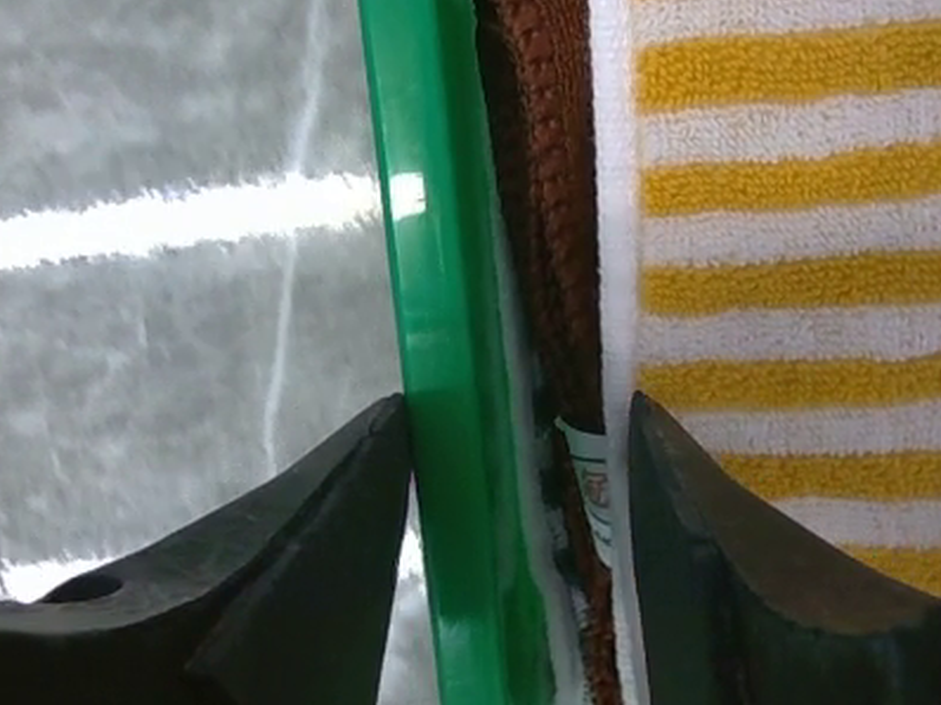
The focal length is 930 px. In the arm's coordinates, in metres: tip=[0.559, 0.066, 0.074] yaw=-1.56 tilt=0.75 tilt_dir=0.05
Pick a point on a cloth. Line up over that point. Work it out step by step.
Cloth: pixel (528, 3)
Where the gripper would land: (522, 408)
Offset right in the picture ≈ 0.002 m
Offset up in the picture ≈ 0.068 m
Picture right, in the arm's axes = (cos(yaw), sin(yaw)) = (cos(-1.56), sin(-1.56)) = (0.011, -1.000)
Picture up, in the arm's axes = (-sin(yaw), cos(yaw)) = (1.000, 0.011)
Move = offset right * picture right + offset up * picture up = 0.002 * (0.011, -1.000) + 0.068 * (1.000, 0.011) = (0.068, -0.001) m
Goal = tip + move = (0.559, 0.066) + (0.068, -0.001) = (0.627, 0.065) m
Distance to move = sqrt(0.068^2 + (-0.001)^2) = 0.068 m
Lined up before moving (within 0.02 m)? 0.068 >= 0.02, so no
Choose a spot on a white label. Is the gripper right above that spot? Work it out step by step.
White label: pixel (587, 448)
Where the gripper would land: (522, 408)
Offset right in the picture ≈ 0.011 m
Offset up in the picture ≈ -0.008 m
Picture right, in the arm's axes = (cos(yaw), sin(yaw)) = (cos(-1.56), sin(-1.56)) = (0.011, -1.000)
Picture up, in the arm's axes = (-sin(yaw), cos(yaw)) = (1.000, 0.011)
Move = offset right * picture right + offset up * picture up = 0.011 * (0.011, -1.000) + (-0.008) * (1.000, 0.011) = (-0.008, -0.011) m
Goal = tip + move = (0.559, 0.066) + (-0.008, -0.011) = (0.551, 0.055) m
Distance to move = sqrt((-0.008)^2 + (-0.011)^2) = 0.014 m
Lined up (within 0.02 m)? 0.014 < 0.02, so yes
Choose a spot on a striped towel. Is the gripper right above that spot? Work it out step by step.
Striped towel: pixel (939, 5)
Where the gripper would land: (522, 408)
Offset right in the picture ≈ 0.071 m
Offset up in the picture ≈ 0.068 m
Picture right, in the arm's axes = (cos(yaw), sin(yaw)) = (cos(-1.56), sin(-1.56)) = (0.011, -1.000)
Picture up, in the arm's axes = (-sin(yaw), cos(yaw)) = (1.000, 0.011)
Move = offset right * picture right + offset up * picture up = 0.071 * (0.011, -1.000) + 0.068 * (1.000, 0.011) = (0.069, -0.070) m
Goal = tip + move = (0.559, 0.066) + (0.069, -0.070) = (0.628, -0.004) m
Distance to move = sqrt(0.069^2 + (-0.070)^2) = 0.098 m
Lined up (within 0.02 m)? 0.098 >= 0.02, so no
